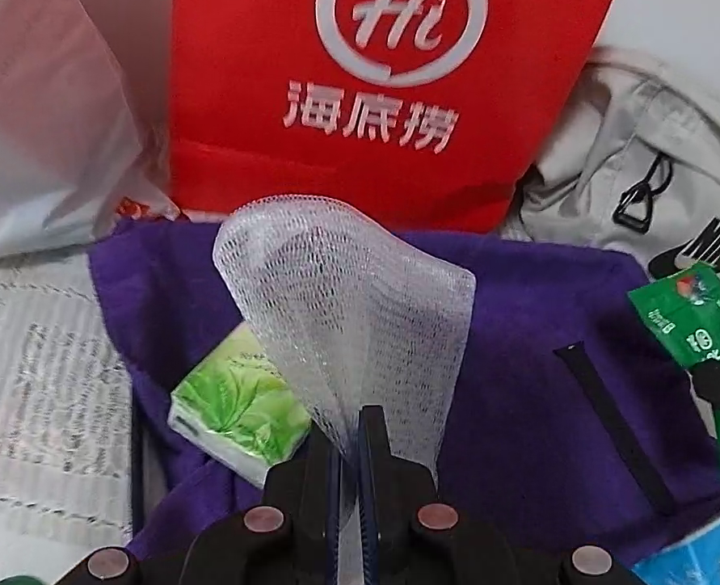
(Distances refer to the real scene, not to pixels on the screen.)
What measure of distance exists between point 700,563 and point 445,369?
0.177m

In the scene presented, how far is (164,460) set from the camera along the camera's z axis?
196 mm

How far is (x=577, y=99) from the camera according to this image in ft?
1.042

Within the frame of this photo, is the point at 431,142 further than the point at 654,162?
No

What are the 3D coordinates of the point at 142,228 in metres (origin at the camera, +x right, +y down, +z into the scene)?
(-0.113, -0.034, 0.241)

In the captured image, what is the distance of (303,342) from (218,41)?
0.180m

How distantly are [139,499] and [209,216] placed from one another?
0.193 metres

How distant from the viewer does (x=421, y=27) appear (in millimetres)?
223

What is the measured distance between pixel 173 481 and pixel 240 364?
2.34 inches

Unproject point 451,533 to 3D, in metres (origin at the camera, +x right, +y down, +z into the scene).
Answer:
(0.015, 0.038, 0.072)

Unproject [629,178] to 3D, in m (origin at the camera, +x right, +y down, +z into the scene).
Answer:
(0.199, -0.084, 0.321)

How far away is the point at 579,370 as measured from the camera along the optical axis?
0.306m

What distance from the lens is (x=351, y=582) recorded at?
0.119 m

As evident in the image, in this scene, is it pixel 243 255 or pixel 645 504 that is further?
pixel 645 504

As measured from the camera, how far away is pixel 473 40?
23.0cm

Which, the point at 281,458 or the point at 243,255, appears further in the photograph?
the point at 281,458

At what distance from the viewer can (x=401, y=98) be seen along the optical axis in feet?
0.837

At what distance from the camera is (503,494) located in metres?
0.236

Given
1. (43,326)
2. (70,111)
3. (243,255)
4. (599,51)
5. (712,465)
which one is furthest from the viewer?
(599,51)

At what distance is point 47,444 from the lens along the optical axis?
0.191m

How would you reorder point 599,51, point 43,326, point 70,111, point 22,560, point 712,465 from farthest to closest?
point 599,51, point 712,465, point 43,326, point 70,111, point 22,560

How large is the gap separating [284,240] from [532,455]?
0.654 feet

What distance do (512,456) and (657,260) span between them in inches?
8.61
